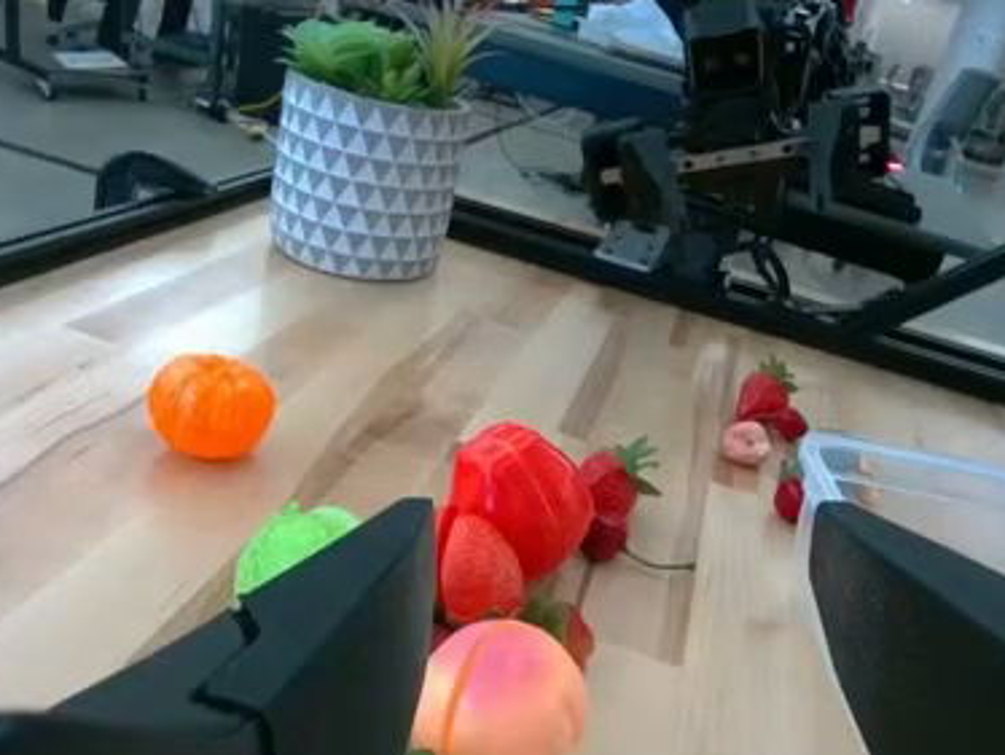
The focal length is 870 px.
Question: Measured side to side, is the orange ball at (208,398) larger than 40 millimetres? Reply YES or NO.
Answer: YES.

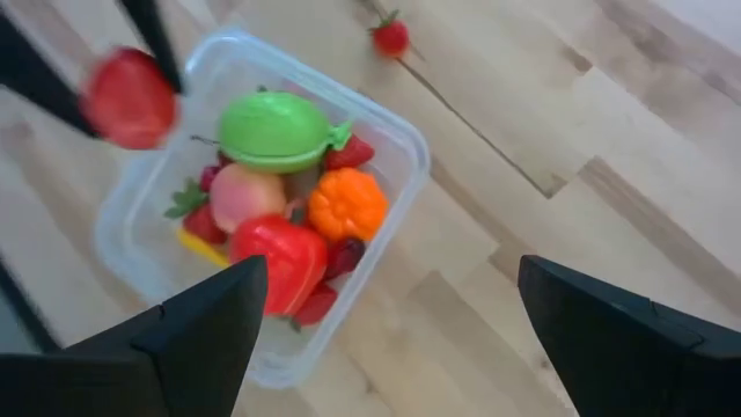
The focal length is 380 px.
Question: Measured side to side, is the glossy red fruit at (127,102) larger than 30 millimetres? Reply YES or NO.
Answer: YES.

